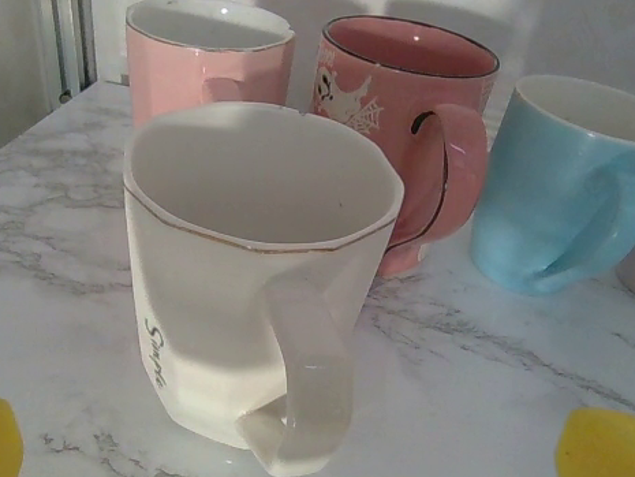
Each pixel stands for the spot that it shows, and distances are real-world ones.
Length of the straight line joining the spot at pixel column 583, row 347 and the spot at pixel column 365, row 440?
Estimated: 14.2 cm.
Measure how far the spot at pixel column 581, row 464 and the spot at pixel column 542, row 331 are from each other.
Around 22.0 cm, point to point.
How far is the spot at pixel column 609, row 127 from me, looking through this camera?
It's 30.8 cm away.
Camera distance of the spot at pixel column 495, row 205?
Looks like 30.0 cm.
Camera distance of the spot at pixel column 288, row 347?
12.0 cm, roughly.
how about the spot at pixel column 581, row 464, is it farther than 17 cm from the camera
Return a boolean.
False
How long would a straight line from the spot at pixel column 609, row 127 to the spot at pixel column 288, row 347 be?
Roughly 26.7 cm.
